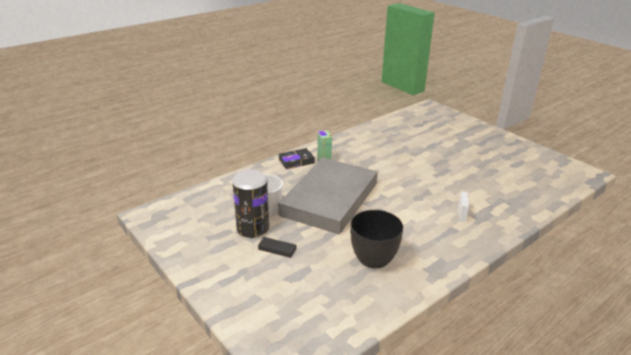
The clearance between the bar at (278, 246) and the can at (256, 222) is 0.012 m.
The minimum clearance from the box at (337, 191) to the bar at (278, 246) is 0.076 m.
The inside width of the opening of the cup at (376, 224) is 0.091 m.
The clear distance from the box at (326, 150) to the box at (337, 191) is 0.013 m.
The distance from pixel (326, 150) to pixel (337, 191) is 0.164 m.
